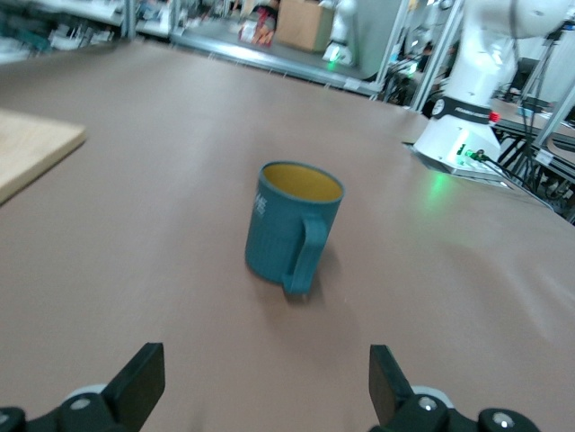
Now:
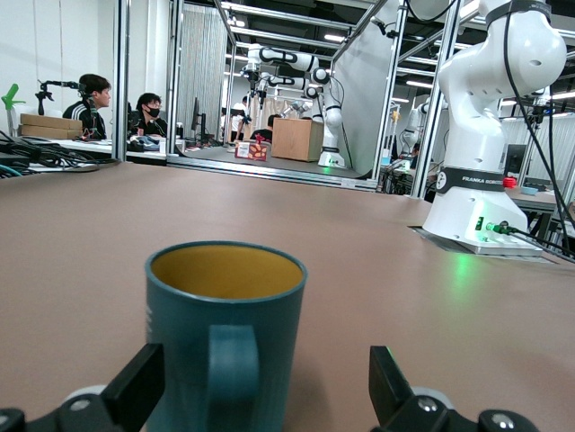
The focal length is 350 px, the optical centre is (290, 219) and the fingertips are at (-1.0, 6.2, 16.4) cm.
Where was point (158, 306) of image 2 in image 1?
[270, 198]
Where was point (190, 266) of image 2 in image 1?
[286, 177]
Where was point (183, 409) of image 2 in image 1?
[278, 253]
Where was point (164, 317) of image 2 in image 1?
[274, 205]
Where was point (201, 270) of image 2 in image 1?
[292, 180]
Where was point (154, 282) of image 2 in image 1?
[266, 184]
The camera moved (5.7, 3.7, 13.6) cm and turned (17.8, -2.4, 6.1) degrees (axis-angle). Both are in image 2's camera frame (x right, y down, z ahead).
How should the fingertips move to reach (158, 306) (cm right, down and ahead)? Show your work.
Same point in image 1: (270, 198)
Lens distortion: small
Corrected for the turn = (270, 198) rotated by (-17.8, 2.4, -6.1) degrees = (288, 310)
Shift in x = 288 - 158 = 130 px
Pixels from centre = 288 - 290 = -2 px
Depth = (focal length · move right - pixels from centre · move ahead) / shift = (350 · 5.7 - (-2) · 13.6) / 130 = (1995 - (-27.2)) / 130 = 2022.2 / 130 = 15.6 cm
Right of the camera = (x - centre x) · depth / focal length = (158 - 290) · 15.6 / 350 = -5.9 cm
Down from the camera = (y - centre y) · depth / focal length = (306 - 219) · 15.6 / 350 = 3.9 cm
From the fingertips = (right, down, depth) - fingertips = (-5.9, 3.9, 15.6) - (-1.0, 6.2, 16.4) = (-4.9, -2.3, -0.8) cm
If I closed now, would that point be between the fingertips? no
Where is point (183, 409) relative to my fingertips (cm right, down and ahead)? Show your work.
Same point in image 1: (278, 253)
Lens distortion: small
Corrected for the turn = (278, 253) rotated by (-17.8, 2.4, -6.1) degrees = (303, 370)
Shift in x = 303 - 183 = 120 px
Pixels from centre = 303 - 290 = 13 px
Depth = (focal length · move right - pixels from centre · move ahead) / shift = (350 · 5.7 - 13 · 13.6) / 120 = (1995 - 176.8) / 120 = 1818.2 / 120 = 15.2 cm
Right of the camera ≈ -4.7 cm
Down from the camera ≈ 8.4 cm
From the fingertips = (right, down, depth) - fingertips = (-4.7, 8.4, 15.2) - (-1.0, 6.2, 16.4) = (-3.7, 2.2, -1.2) cm
If I closed now, would that point be between the fingertips? no
